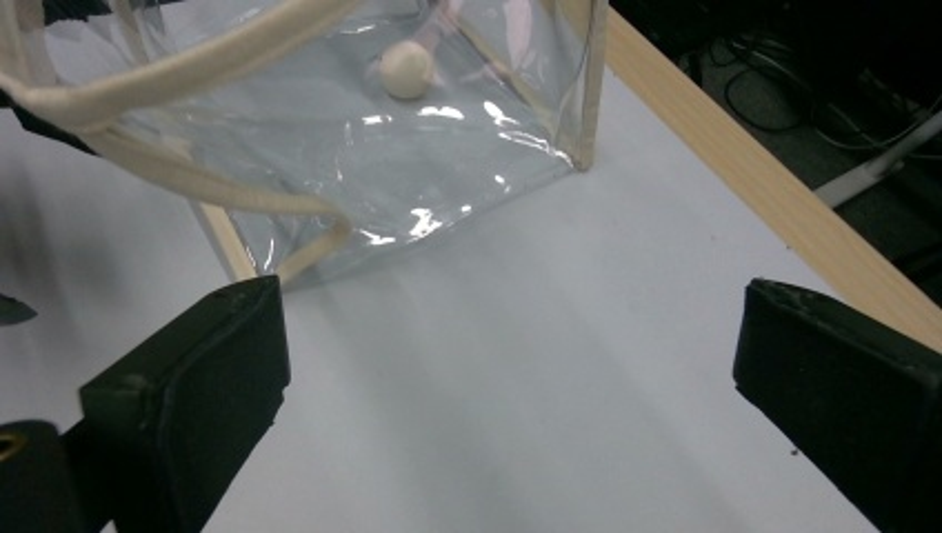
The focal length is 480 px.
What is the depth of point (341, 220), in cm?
23.8
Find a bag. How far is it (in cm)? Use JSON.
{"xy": [354, 118], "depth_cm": 34.4}
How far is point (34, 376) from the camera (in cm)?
23.0
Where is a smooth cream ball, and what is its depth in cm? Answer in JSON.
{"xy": [407, 63], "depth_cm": 37.1}
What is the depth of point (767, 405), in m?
0.085
